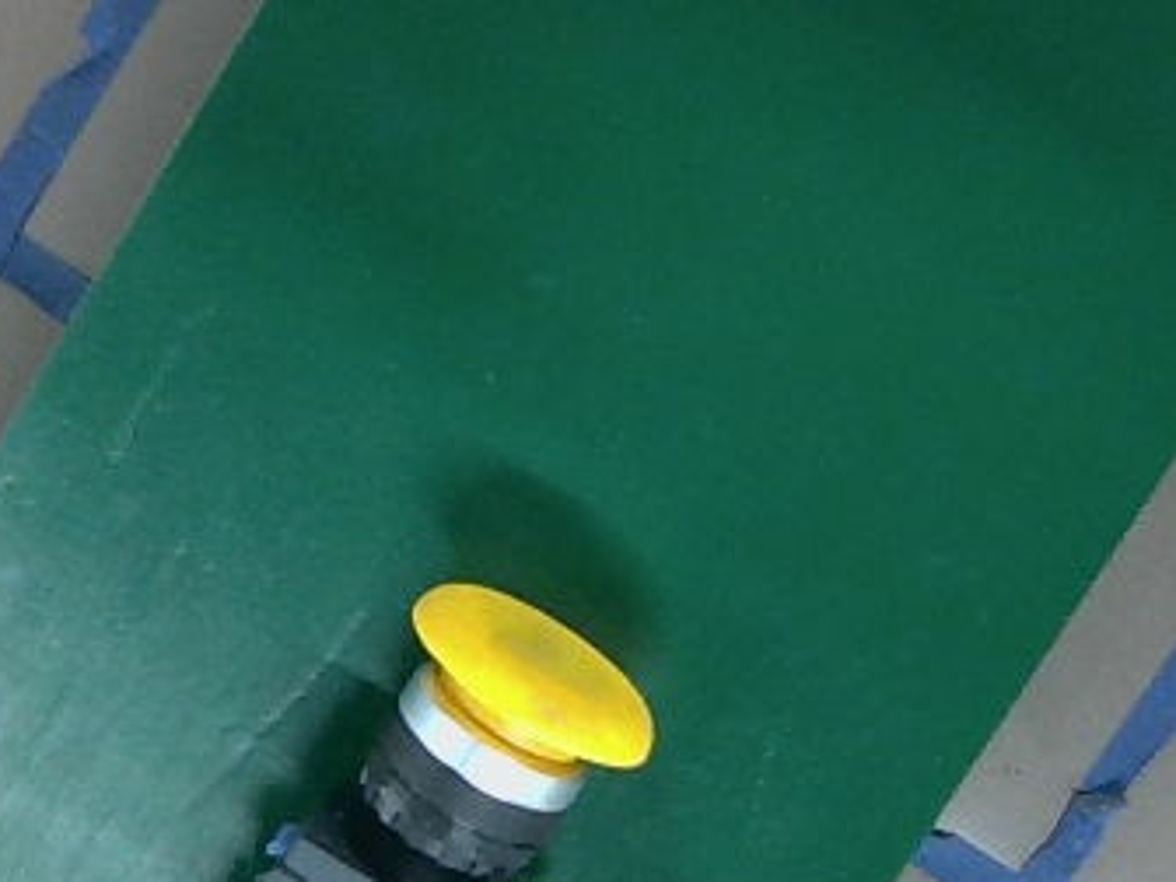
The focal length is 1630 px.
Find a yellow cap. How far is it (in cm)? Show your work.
Location: (551, 698)
Edges: (416, 602), (643, 760)
Span in the image = √((643 - 416)² + (760 - 602)²) = 277 px
Real span ≈ 4.1 cm
Depth = focal length · real span / span in the image = 1630 · 4.1 / 277 = 24.1 cm
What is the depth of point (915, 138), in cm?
23.7
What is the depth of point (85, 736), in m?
0.246
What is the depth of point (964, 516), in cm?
24.3
